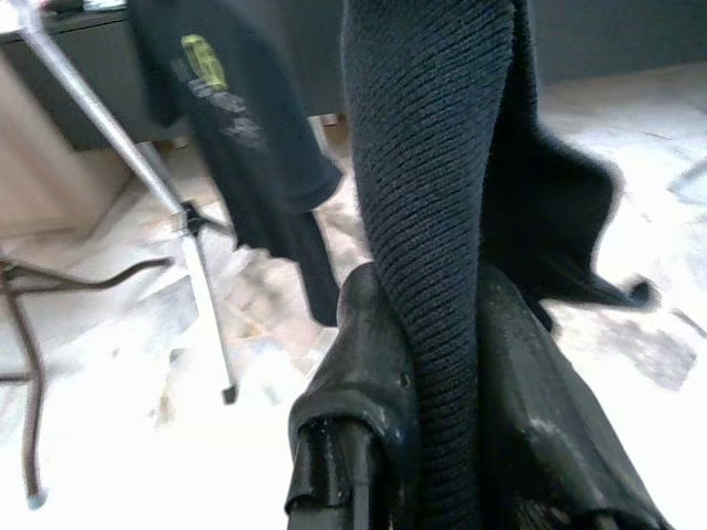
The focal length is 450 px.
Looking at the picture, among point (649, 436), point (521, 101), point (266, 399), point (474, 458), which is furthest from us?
point (266, 399)

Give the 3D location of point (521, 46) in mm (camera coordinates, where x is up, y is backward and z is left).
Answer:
(38, -79, -30)

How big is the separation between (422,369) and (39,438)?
114.0 cm

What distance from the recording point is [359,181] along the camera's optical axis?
0.237 feet

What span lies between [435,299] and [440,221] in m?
0.012

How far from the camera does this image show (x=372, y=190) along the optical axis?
70 mm

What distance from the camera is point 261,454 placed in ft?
2.660

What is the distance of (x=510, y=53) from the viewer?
0.222 feet

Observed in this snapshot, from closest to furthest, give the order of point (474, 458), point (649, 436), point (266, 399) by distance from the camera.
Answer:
point (474, 458) < point (649, 436) < point (266, 399)

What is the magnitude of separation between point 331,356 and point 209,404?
0.935 m

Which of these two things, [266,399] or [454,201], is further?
[266,399]

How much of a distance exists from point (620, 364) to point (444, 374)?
35.44 inches

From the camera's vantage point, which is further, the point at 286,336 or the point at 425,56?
the point at 286,336

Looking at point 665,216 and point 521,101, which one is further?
point 665,216

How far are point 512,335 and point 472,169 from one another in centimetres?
2.5

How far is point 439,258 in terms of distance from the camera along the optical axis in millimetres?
65

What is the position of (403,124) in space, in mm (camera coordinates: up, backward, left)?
(20, -67, -8)

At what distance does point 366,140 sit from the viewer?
0.071 m

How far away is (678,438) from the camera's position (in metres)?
0.708

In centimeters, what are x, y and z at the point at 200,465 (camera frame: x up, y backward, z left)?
(-38.1, -81.8, 28.4)

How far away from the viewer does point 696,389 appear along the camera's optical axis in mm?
756

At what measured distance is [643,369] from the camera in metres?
0.794

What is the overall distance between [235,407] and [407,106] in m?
0.912
